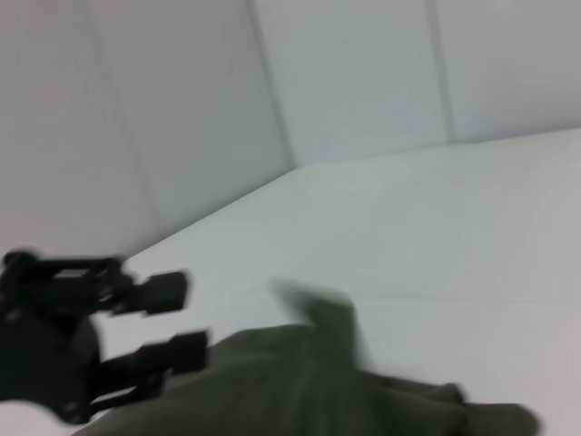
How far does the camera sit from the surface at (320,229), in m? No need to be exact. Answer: That's 0.78 m.
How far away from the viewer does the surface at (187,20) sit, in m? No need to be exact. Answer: 1.04 m, roughly.
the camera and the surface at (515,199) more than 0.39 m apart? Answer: Yes
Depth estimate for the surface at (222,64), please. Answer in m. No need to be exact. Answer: Depth: 1.11 m.
